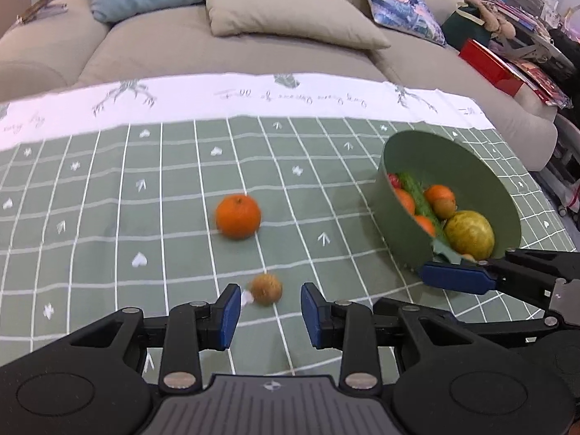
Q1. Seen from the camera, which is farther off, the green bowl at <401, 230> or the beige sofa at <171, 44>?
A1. beige sofa

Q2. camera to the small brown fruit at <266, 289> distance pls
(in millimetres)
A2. 257

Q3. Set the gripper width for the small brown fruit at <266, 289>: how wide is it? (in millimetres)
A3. 28

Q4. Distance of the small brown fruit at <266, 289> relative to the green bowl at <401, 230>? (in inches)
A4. 5.4

